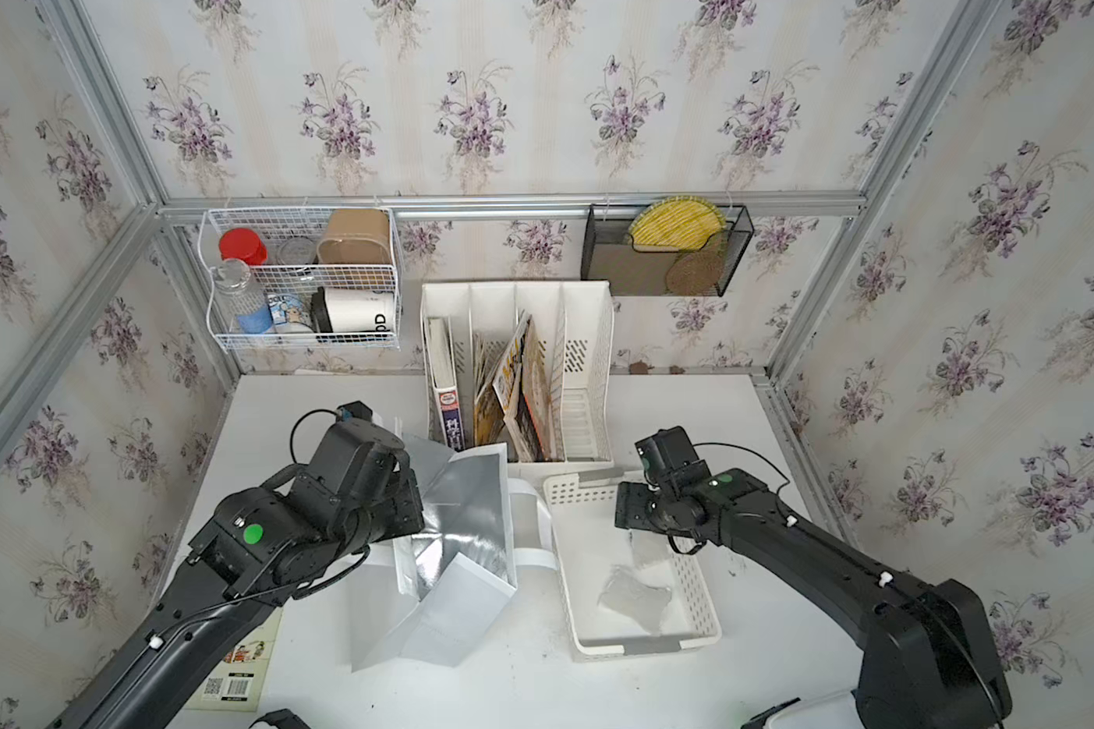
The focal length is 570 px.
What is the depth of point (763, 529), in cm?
55.8
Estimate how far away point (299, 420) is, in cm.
55.1
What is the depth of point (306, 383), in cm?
122.7
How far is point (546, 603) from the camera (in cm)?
91.0
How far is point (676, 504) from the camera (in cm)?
64.8
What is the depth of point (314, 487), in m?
0.469
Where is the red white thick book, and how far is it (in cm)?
(447, 391), 86.4 cm
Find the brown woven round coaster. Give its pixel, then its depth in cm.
(698, 271), 98.3 cm
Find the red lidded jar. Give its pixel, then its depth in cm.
(242, 243), 93.1 cm
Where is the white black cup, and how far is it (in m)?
(333, 309), 0.958 m
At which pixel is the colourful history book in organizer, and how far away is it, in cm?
(535, 430), 95.5 cm
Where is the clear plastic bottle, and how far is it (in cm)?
(247, 305), 92.9 cm
